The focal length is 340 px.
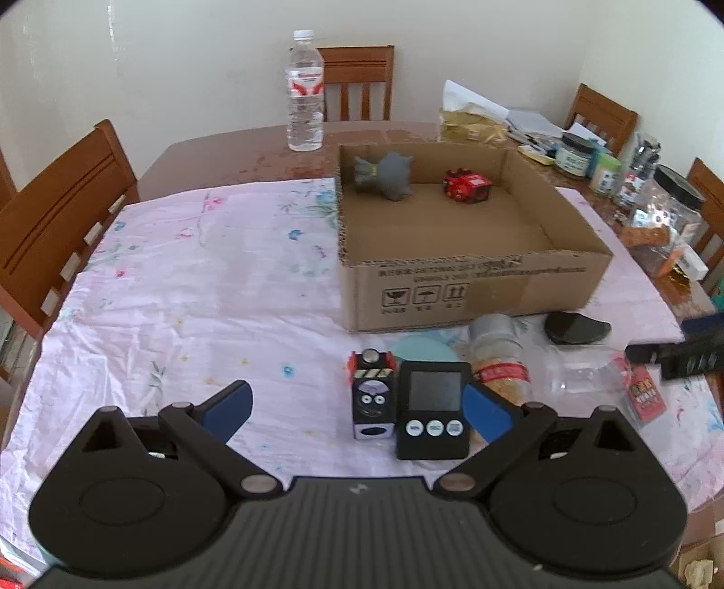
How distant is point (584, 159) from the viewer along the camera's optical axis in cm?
48.9

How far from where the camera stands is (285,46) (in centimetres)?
95.6

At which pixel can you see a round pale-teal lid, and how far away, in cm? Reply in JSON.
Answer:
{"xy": [421, 354], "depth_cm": 24.1}

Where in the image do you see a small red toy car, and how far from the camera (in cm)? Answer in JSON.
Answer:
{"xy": [466, 185], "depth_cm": 38.7}

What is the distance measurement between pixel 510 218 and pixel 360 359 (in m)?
0.292

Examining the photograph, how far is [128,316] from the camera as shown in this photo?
280 millimetres

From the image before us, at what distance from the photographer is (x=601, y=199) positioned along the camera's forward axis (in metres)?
0.485

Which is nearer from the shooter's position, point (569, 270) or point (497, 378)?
point (497, 378)

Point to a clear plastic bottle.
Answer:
(495, 358)

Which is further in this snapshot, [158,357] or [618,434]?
[158,357]

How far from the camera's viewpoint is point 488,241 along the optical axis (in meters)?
0.342

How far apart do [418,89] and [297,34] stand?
36.76 inches

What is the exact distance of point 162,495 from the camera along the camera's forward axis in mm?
49

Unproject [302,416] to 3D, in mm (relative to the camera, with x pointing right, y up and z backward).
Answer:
(-40, -80, -230)

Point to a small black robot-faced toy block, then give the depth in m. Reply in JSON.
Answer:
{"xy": [372, 398], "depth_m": 0.191}

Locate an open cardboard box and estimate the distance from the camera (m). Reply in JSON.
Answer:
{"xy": [470, 290], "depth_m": 0.252}

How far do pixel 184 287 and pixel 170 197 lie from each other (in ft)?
0.708

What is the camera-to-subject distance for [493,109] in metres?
0.487

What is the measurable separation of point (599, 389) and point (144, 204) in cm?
62.0

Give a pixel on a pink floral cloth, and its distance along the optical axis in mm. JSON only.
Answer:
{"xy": [180, 281], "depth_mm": 314}

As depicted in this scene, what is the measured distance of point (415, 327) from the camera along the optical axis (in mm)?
279

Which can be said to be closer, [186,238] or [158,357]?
[158,357]

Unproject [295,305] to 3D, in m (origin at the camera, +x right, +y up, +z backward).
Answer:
(-0.056, -0.001, -0.299)
